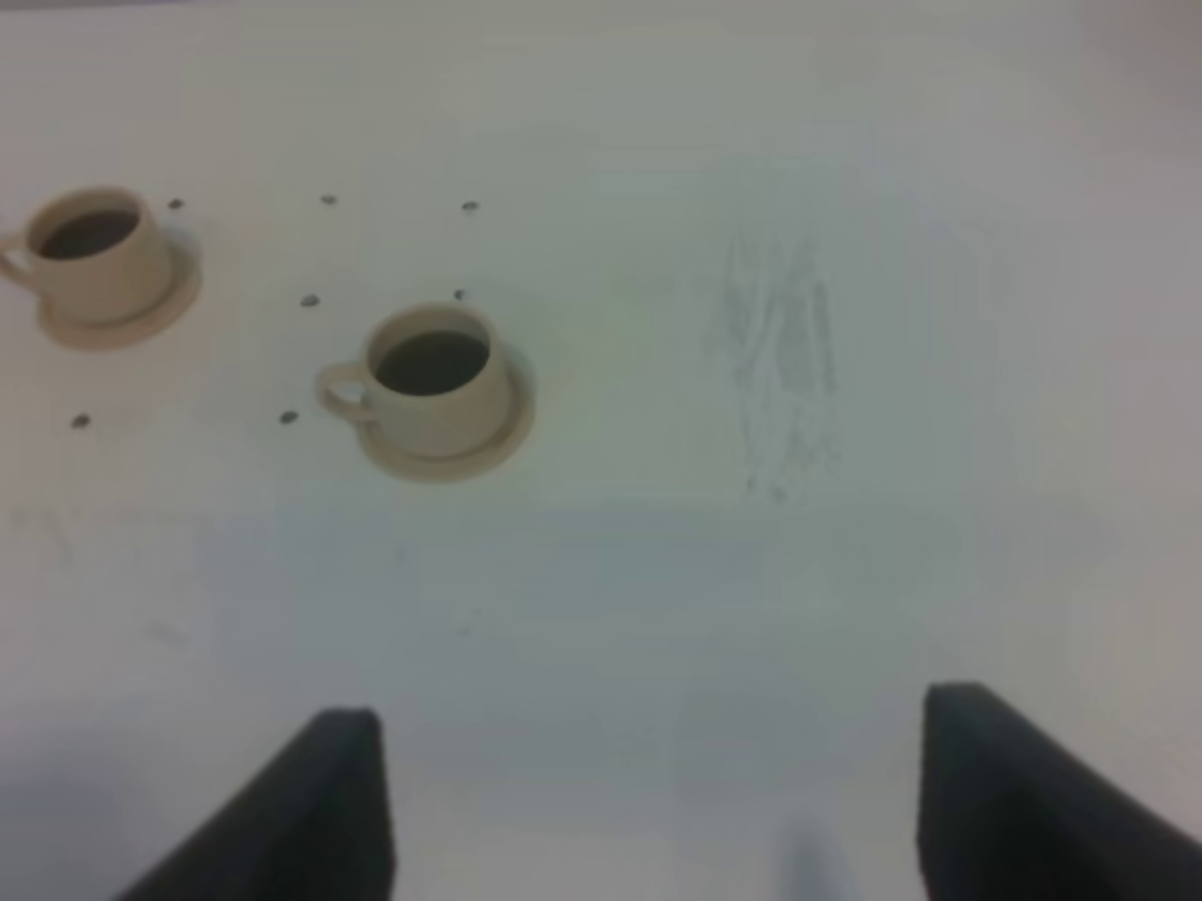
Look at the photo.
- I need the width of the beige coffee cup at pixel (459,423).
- 60 millimeters
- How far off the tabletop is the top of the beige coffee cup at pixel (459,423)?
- 41 millimeters
